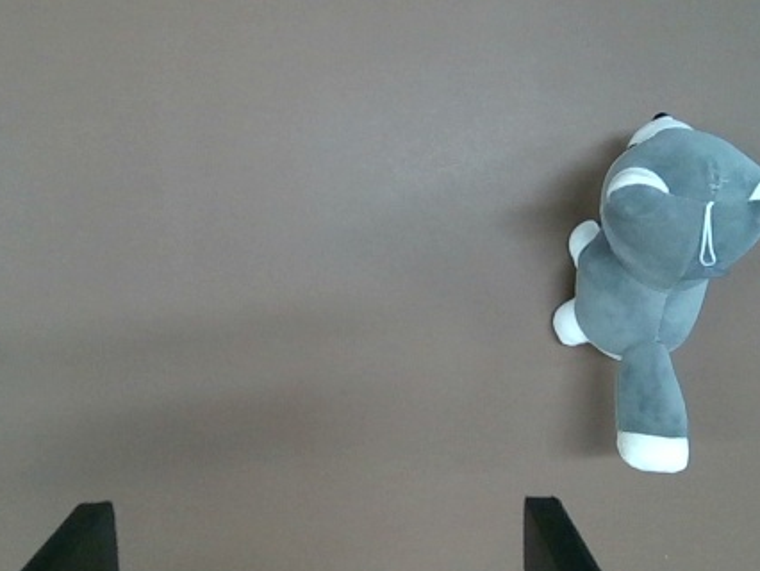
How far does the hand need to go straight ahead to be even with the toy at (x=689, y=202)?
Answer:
Around 31.9 centimetres
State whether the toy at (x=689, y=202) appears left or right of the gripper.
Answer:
Right
